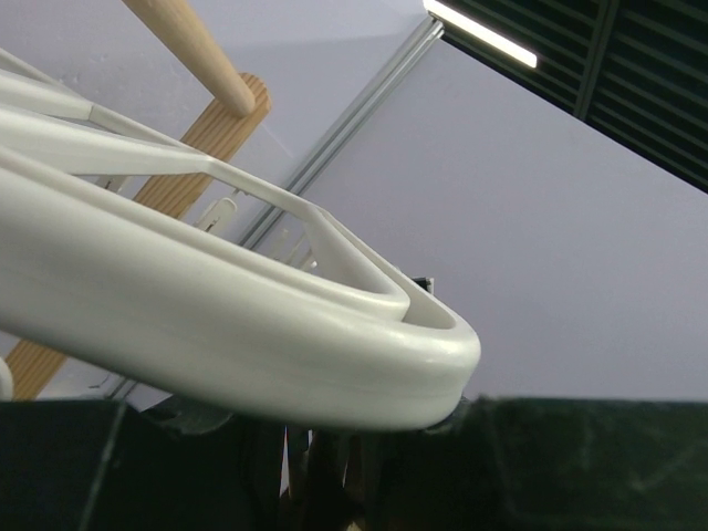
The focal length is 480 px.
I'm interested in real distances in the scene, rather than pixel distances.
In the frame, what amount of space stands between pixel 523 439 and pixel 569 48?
274.9 centimetres

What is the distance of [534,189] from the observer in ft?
2.641

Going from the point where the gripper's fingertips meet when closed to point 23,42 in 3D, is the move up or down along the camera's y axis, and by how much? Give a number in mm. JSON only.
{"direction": "up", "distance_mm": 233}

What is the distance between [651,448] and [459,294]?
77.6 centimetres

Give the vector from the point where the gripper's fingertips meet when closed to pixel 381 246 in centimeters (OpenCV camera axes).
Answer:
(5.7, -5.3, 69.6)

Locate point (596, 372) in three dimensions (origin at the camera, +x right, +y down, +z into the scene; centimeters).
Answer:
(35.5, 15.7, 71.5)

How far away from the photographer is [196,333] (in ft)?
0.204

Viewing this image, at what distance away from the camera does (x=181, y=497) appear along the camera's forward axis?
0.171ft

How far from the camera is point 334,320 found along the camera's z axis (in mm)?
68

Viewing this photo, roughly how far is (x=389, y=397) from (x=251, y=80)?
43.5 centimetres

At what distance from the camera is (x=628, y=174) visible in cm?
77.7

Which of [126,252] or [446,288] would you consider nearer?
[126,252]

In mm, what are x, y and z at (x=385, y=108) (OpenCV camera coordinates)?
(58, -295, 907)

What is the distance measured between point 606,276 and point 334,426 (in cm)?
77.9

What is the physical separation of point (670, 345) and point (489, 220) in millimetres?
315

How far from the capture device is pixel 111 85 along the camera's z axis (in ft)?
1.722

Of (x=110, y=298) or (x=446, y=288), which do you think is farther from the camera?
(x=446, y=288)

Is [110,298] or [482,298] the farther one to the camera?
[482,298]

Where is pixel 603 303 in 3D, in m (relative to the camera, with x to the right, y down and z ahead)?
(0.375, 0.058, 0.738)

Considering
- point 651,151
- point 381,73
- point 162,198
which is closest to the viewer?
point 162,198

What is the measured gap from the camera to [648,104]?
2.301 meters

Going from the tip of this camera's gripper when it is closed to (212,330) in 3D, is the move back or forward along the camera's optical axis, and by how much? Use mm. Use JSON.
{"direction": "back", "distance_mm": 86}

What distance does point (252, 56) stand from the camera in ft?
2.142

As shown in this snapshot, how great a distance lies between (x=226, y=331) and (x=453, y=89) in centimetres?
90.7

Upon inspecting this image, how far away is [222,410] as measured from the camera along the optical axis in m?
0.069

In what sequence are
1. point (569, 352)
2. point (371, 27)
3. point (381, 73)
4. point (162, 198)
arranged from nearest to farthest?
point (162, 198), point (569, 352), point (371, 27), point (381, 73)

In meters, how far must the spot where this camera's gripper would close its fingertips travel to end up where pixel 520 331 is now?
0.668
